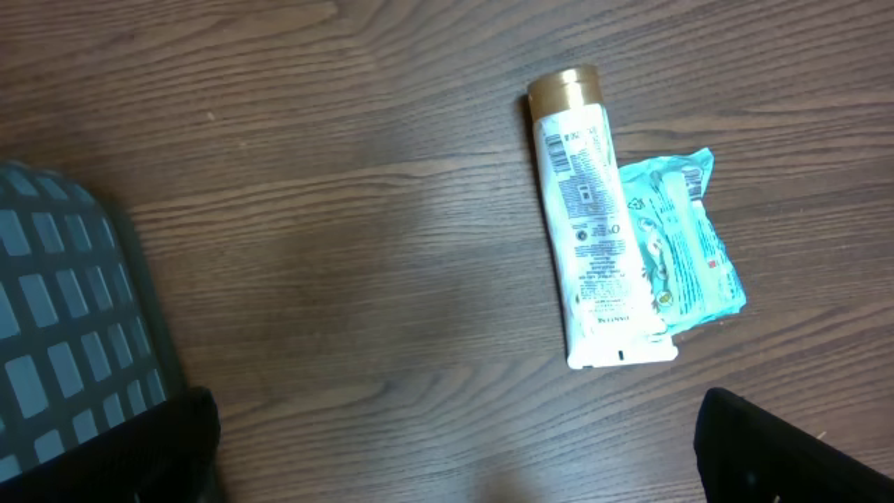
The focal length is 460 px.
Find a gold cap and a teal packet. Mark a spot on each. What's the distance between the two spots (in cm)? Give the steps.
Gold cap: at (566, 90), depth ≈ 29.3 cm
Teal packet: at (690, 271), depth ≈ 31.8 cm
Gap in the image plane ≈ 15.2 cm
Depth gap = 31.8 - 29.3 = 2.5 cm
Distance = √(gap in the image plane² + depth gap²) = √(15.2² + 2.5²) = 15.4 cm
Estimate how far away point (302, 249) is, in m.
0.340
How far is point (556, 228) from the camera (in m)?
0.324
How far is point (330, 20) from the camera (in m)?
0.327
